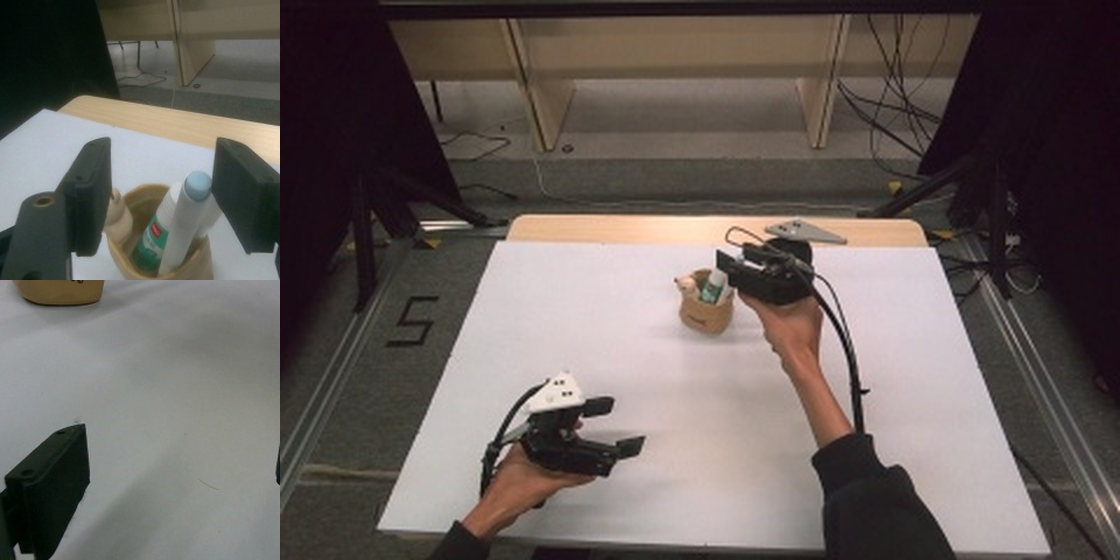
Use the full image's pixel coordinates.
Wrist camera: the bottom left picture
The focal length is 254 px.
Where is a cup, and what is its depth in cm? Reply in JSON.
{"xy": [61, 292], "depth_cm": 22.5}
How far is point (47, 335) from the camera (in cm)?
21.1
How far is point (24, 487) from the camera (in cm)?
6.0
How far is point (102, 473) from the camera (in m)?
0.15
